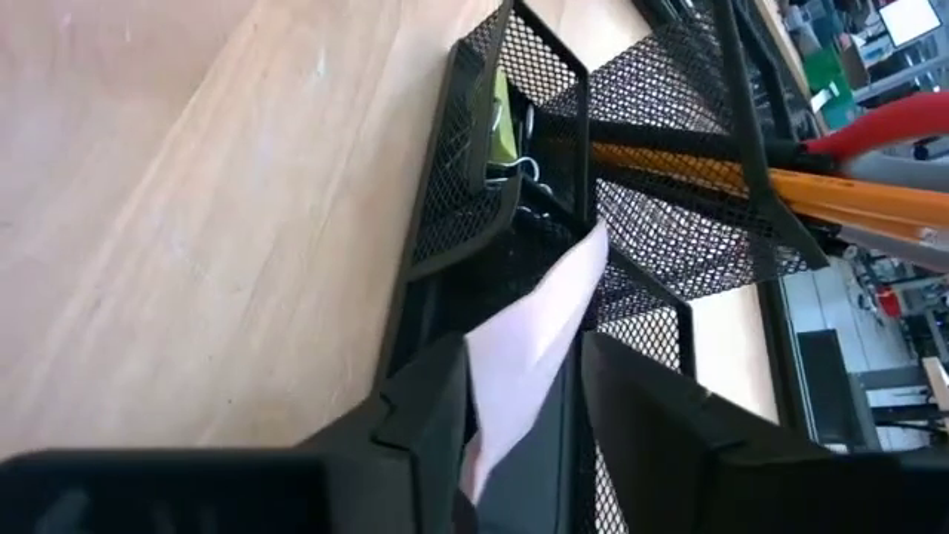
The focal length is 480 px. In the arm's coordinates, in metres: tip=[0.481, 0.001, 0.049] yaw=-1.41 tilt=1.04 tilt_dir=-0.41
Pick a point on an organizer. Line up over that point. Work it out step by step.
Organizer: pixel (623, 177)
Going straight down, the gripper lands at: (385, 389)
Error right in the picture ≈ 0.064 m
Error up in the picture ≈ 0.082 m
Picture right, in the arm's axes = (cos(yaw), sin(yaw)) = (cos(-1.41), sin(-1.41)) = (0.160, -0.987)
Picture up, in the arm's axes = (-sin(yaw), cos(yaw)) = (0.987, 0.160)
Move = error right · picture right + error up · picture up = 0.064 · (0.160, -0.987) + 0.082 · (0.987, 0.160) = (0.091, -0.050) m
Target = tip + move = (0.481, 0.001) + (0.091, -0.050) = (0.572, -0.049) m
Length of the move = √(0.091² + (-0.050)²) = 0.104 m
Lined up before moving (within 0.02 m)? 0.104 ≥ 0.02, so no
